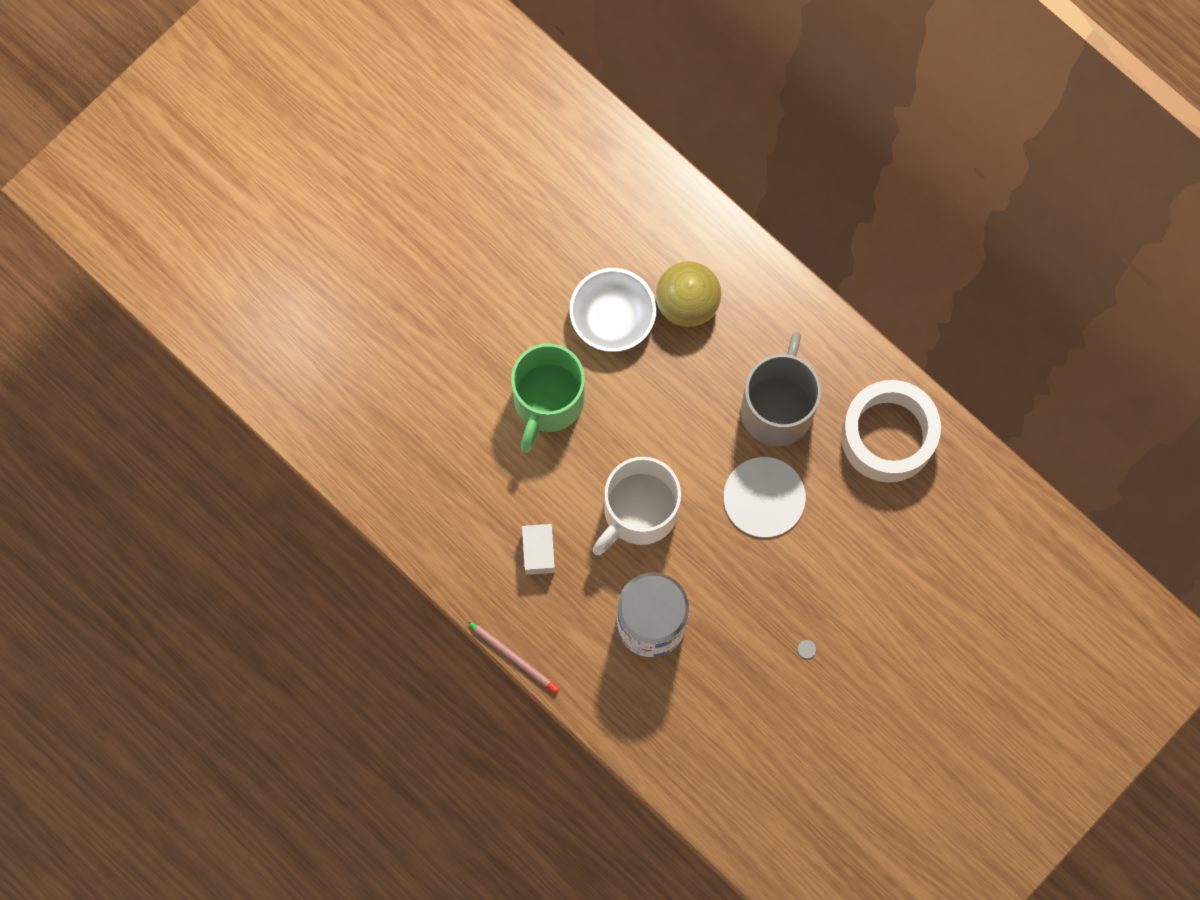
Q: the depth at the coin at (806, 649)? Give it in feet.
A: approximately 9.1 feet
Q: Does the surface at (630, 495) fall at a range of less than 20 feet from the camera? True or false?
A: true
Q: I'd like the distance from the camera to the mug at (547, 390). Give it in feet.
A: approximately 9.3 feet
Q: how far between the coin at (806, 649) and the can at (652, 614)
Give it in feet.
A: approximately 0.7 feet
Q: The can at (652, 614) closer than 5 feet to the lens? True or false?
A: false
Q: What's the distance from my viewpoint to the surface at (547, 560)? Give it in feet.
A: approximately 9.1 feet
Q: Pick the farther one: the surface at (495, 671) or the surface at (222, 8).
A: the surface at (495, 671)
